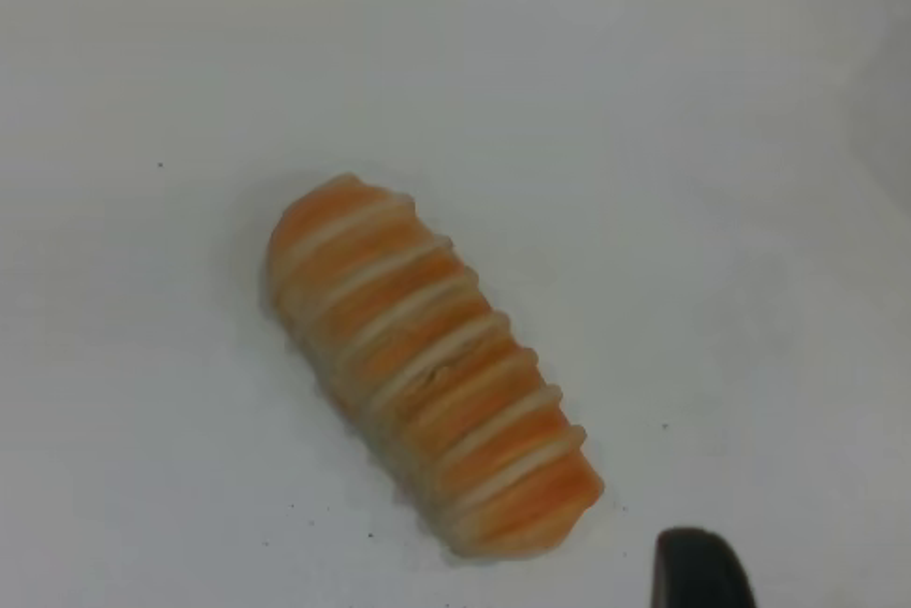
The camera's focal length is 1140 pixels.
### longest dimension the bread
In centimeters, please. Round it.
12 cm

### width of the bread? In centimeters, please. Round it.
5 cm

